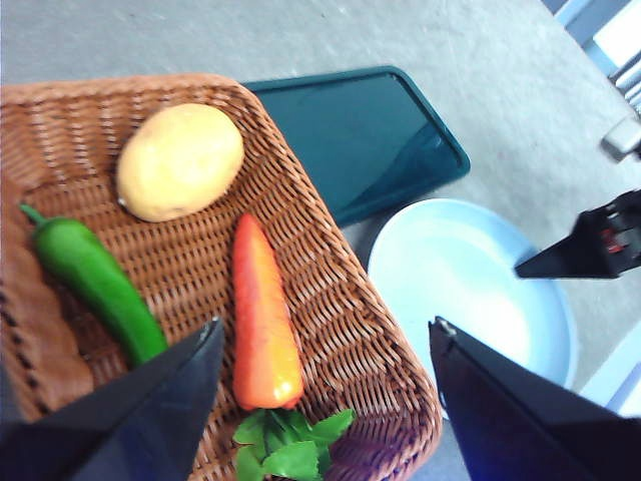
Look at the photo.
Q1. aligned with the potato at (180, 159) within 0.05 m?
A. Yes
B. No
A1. B

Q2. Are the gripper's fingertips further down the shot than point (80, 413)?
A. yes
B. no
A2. B

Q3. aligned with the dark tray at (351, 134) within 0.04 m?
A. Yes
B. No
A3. A

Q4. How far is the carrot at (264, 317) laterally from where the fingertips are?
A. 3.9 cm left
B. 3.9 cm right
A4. A

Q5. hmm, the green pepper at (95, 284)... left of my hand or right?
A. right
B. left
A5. B

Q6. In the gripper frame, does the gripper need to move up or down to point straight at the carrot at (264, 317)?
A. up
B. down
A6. B

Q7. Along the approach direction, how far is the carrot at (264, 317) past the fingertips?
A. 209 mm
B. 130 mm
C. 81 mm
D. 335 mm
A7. B

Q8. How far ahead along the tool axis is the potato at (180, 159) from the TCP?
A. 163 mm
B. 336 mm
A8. A

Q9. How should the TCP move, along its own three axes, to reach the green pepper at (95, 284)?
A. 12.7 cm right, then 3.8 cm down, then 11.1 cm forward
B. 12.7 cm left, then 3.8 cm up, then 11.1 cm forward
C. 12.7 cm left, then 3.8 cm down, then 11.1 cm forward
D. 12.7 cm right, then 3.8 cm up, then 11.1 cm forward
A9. C

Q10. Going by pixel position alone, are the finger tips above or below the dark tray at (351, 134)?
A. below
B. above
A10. A

